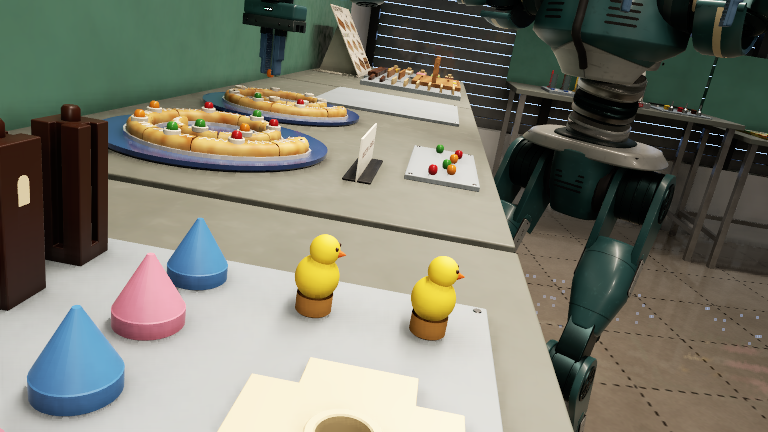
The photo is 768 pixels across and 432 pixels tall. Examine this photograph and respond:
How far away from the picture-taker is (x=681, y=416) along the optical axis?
1.89 meters

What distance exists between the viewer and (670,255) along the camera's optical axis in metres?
3.58

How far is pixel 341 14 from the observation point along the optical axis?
2.40m

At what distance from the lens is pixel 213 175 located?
27.38 inches

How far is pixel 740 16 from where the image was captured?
87.5 centimetres

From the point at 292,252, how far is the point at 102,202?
160 mm

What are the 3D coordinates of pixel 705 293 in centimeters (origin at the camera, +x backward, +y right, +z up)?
(-303.1, 171.2, -41.3)

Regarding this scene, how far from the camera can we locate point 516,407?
33.7cm

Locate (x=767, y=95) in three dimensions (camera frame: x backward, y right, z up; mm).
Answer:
(-3767, 2538, 797)

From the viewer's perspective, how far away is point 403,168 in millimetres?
889

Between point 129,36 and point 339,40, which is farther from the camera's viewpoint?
point 339,40

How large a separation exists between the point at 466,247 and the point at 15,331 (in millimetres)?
398

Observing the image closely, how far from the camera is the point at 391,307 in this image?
0.42 metres

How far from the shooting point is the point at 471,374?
0.35 meters

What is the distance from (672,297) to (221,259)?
298.3cm

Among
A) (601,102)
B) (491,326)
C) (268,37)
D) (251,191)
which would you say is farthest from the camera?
(601,102)

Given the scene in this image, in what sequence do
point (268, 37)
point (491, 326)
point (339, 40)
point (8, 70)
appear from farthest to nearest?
point (339, 40), point (268, 37), point (8, 70), point (491, 326)

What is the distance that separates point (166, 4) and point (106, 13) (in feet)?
0.67

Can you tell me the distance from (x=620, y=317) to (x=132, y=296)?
8.482ft

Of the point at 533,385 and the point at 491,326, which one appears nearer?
the point at 533,385

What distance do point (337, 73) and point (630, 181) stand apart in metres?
1.46

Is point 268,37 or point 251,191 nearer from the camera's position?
point 251,191

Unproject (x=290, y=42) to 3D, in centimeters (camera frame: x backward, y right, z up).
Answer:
(-200.4, -32.9, 61.1)
